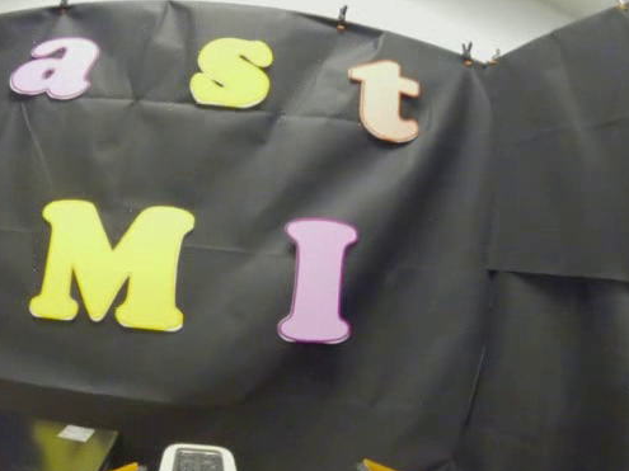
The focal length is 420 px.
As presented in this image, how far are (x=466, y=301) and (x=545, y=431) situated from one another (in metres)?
0.400

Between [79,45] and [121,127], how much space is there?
344 millimetres

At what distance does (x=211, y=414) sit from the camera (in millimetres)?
762

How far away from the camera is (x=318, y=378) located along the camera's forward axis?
837 mm

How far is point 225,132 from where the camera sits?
0.889 m

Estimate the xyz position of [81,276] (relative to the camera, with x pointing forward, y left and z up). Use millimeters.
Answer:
(757, 488, -82)

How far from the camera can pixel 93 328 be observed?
0.743 metres

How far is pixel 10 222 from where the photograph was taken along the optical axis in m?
0.727

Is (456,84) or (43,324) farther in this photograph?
(456,84)

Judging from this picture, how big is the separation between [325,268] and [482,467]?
0.660 metres

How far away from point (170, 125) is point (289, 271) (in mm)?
462

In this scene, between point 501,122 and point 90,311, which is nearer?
point 90,311

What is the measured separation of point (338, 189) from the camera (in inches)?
36.65

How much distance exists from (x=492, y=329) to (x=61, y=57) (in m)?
1.328

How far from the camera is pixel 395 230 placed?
0.926 meters

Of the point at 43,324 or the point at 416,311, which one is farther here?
the point at 416,311

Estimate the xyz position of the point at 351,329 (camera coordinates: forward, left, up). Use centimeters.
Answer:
(87.6, -8.5, -23.1)

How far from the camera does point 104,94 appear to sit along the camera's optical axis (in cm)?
83.4

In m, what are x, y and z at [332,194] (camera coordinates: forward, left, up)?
(0.925, -0.042, 0.106)

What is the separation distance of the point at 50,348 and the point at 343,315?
2.148 feet

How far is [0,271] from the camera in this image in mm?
702

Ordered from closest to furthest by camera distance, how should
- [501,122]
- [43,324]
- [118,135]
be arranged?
1. [43,324]
2. [118,135]
3. [501,122]

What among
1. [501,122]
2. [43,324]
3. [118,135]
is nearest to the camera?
[43,324]
